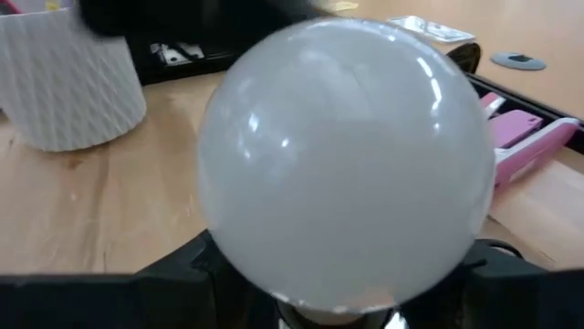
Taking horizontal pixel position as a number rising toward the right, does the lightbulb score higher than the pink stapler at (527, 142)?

no

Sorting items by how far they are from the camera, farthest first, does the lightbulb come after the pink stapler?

yes

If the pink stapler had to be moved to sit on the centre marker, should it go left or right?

left

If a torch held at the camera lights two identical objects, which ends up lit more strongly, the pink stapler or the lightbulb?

the lightbulb

